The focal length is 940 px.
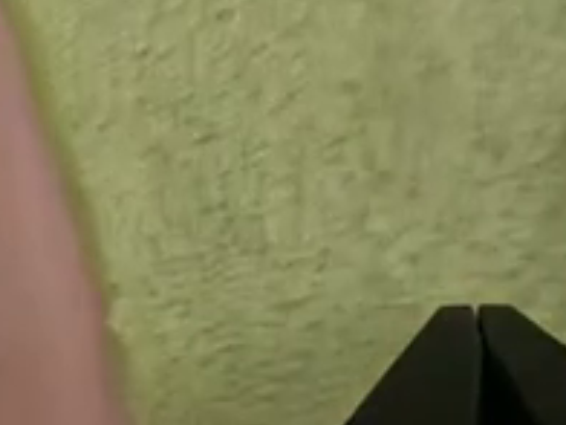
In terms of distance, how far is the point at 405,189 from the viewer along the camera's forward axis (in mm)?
131

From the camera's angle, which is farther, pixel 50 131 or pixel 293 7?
pixel 50 131

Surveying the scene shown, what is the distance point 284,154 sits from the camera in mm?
142

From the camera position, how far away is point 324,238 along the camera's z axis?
0.14 metres

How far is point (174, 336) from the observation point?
0.15m

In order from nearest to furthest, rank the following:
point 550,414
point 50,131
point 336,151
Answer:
point 550,414 → point 336,151 → point 50,131

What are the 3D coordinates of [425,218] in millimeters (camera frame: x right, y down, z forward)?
(20, 1, 129)

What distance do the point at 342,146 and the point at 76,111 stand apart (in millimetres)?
52

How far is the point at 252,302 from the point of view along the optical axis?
0.472ft

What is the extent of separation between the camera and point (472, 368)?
0.09 meters

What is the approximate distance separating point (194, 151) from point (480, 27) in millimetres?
50

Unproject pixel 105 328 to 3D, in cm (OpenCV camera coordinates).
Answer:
(-2.9, 1.9, 15.9)

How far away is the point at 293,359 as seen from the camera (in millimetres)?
140

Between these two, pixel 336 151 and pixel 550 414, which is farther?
pixel 336 151

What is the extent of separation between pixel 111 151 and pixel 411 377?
89 mm

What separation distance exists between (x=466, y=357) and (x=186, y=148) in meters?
0.07

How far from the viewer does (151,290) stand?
0.15m

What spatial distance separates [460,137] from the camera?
127mm

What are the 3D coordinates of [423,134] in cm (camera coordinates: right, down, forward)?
(2.0, -1.1, 12.9)

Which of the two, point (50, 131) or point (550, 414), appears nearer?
point (550, 414)

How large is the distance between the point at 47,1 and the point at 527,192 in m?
0.09

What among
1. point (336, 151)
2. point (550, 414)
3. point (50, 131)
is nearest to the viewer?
point (550, 414)
